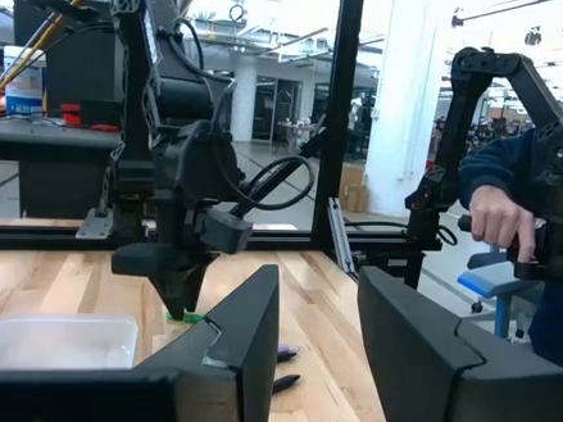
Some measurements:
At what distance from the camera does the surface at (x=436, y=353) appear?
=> 64 mm
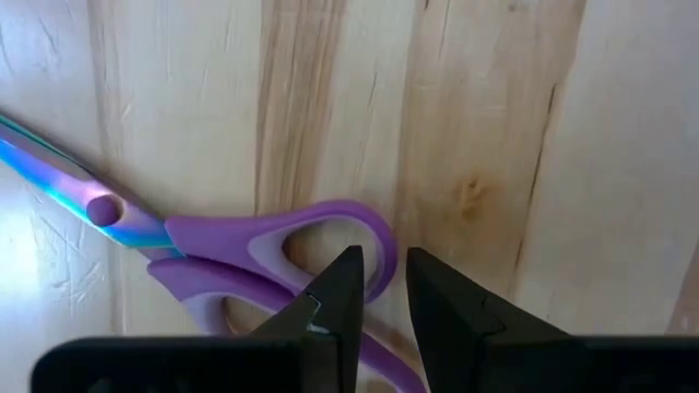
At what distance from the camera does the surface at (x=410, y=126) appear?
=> 98 mm
